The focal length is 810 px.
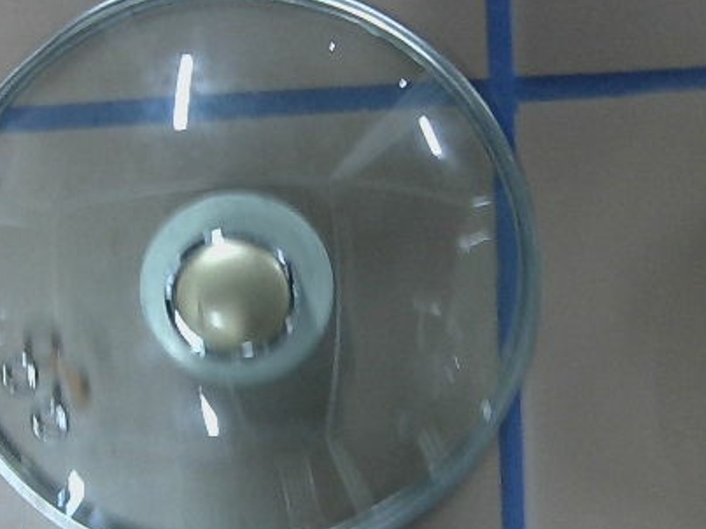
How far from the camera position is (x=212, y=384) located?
326mm

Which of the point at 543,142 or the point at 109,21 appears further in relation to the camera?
the point at 543,142

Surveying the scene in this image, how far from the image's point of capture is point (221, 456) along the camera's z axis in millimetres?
329

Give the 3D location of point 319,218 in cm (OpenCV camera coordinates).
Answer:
(-1.3, -1.9, 32.5)

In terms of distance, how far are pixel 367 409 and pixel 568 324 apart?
8.9 centimetres

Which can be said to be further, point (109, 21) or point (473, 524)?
point (473, 524)

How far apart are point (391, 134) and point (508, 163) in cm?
4.8

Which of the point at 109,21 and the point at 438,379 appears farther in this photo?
the point at 438,379

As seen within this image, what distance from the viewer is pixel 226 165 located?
0.319 m

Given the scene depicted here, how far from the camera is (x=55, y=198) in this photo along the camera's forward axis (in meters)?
0.313

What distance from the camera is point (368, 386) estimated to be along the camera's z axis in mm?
333

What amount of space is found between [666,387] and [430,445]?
3.96 inches

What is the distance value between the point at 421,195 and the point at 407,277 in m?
0.033

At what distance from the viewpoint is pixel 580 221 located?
33.6 centimetres

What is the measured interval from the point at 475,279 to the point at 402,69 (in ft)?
0.291

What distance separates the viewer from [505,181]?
0.330 metres

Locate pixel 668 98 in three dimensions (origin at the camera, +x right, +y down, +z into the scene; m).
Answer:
(0.124, -0.065, 0.335)

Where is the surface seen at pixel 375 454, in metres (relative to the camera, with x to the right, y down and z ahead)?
(0.009, 0.079, 0.335)

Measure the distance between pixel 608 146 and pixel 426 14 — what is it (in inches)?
3.52

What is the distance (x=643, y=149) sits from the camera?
336 millimetres

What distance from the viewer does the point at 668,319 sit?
13.55 inches
